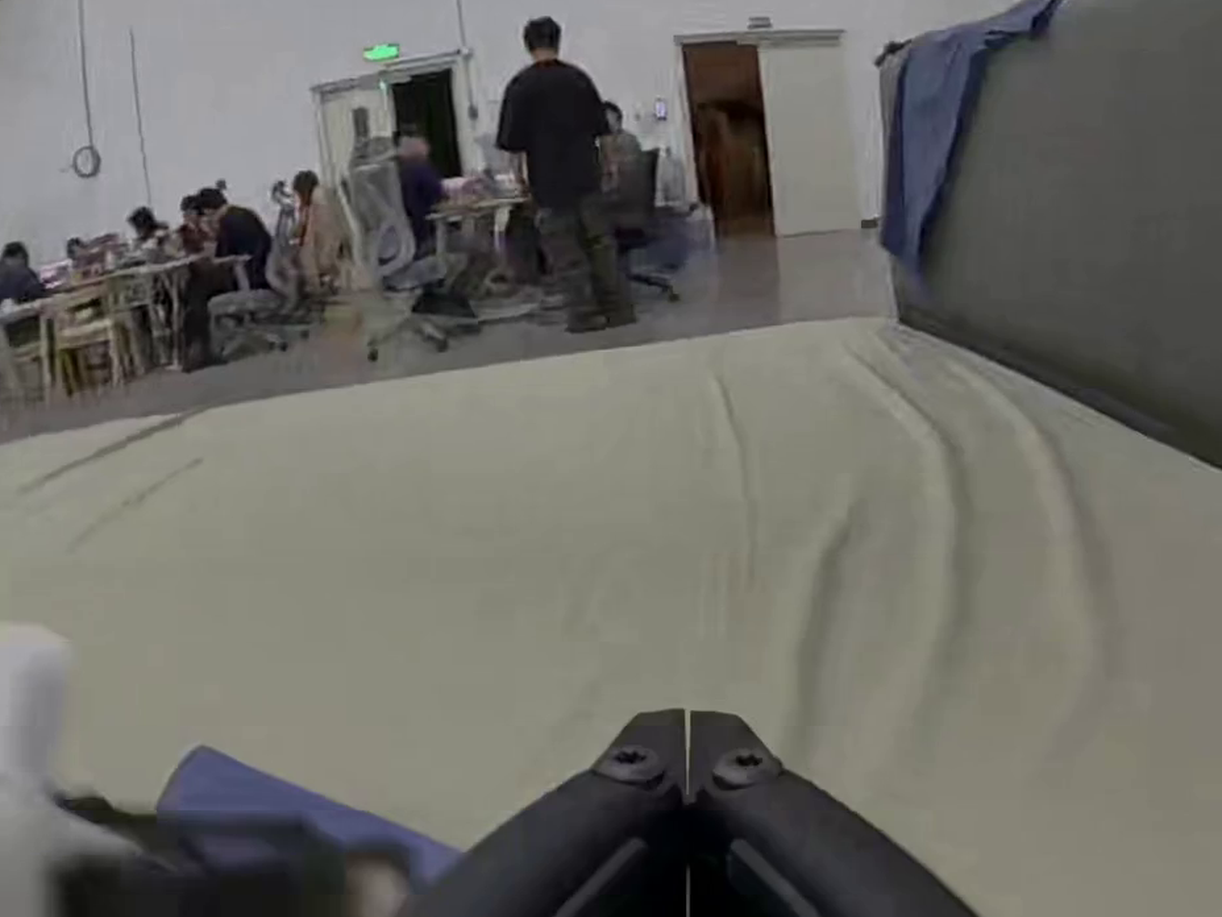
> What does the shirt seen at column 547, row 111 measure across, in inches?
20.1 in.
